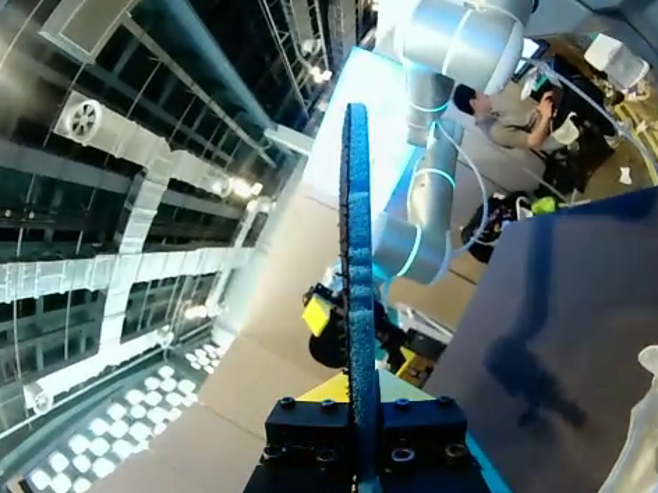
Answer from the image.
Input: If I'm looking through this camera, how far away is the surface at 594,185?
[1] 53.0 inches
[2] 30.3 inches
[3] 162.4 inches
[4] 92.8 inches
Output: [1]
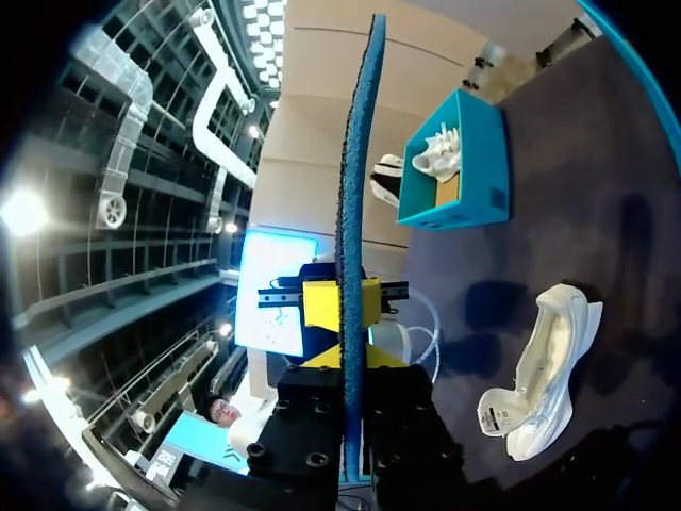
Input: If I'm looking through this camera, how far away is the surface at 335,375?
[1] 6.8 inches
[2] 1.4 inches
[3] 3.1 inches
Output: [3]
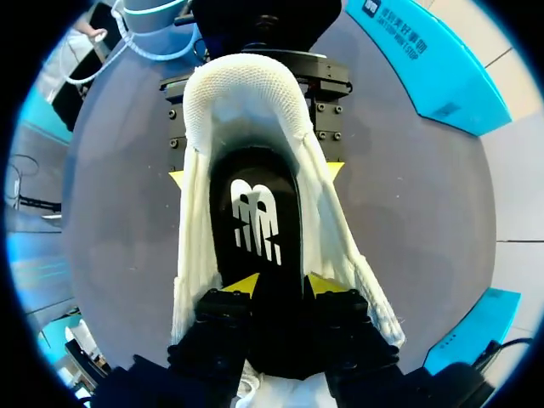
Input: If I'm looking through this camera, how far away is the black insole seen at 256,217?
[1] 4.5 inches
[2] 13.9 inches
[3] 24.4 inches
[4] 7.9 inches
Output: [1]
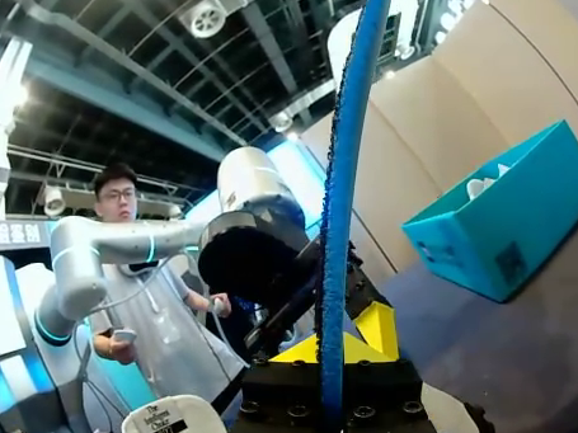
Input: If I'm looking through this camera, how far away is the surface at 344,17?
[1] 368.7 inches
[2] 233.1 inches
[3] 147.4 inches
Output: [3]
